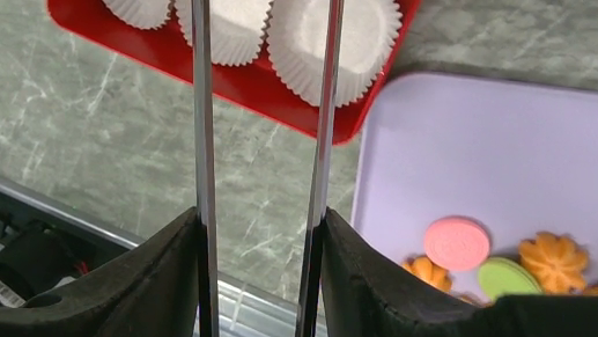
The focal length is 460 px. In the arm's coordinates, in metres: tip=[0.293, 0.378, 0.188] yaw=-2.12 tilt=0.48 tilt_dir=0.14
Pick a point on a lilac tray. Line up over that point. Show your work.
Lilac tray: at (526, 159)
Spot straight below the gripper: (354, 68)
Offset right in the picture: about 0.112 m
Offset up in the picture: about -0.050 m
Picture right, in the arm's axes = (cos(yaw), sin(yaw)) = (cos(-2.12), sin(-2.12)) = (-0.522, -0.853)
Picture up, in the arm's axes = (-sin(yaw), cos(yaw)) = (0.853, -0.522)
Move = offset right * picture right + offset up * picture up = 0.112 * (-0.522, -0.853) + (-0.050) * (0.853, -0.522) = (-0.101, -0.069) m
Goal = tip + move = (0.293, 0.378) + (-0.101, -0.069) = (0.192, 0.309) m
Distance to move = sqrt((-0.101)^2 + (-0.069)^2) = 0.122 m
Already lined up (within 0.02 m)? 0.122 >= 0.02, so no
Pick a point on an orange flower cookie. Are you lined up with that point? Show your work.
Orange flower cookie: at (552, 257)
Spot straight below the gripper: (354, 68)
Offset right in the picture: about 0.141 m
Offset up in the picture: about -0.113 m
Picture right, in the arm's axes = (cos(yaw), sin(yaw)) = (cos(-2.12), sin(-2.12)) = (-0.522, -0.853)
Picture up, in the arm's axes = (-sin(yaw), cos(yaw)) = (0.853, -0.522)
Move = offset right * picture right + offset up * picture up = 0.141 * (-0.522, -0.853) + (-0.113) * (0.853, -0.522) = (-0.170, -0.061) m
Goal = tip + move = (0.293, 0.378) + (-0.170, -0.061) = (0.123, 0.317) m
Distance to move = sqrt((-0.170)^2 + (-0.061)^2) = 0.181 m
Lined up (within 0.02 m)? 0.181 >= 0.02, so no
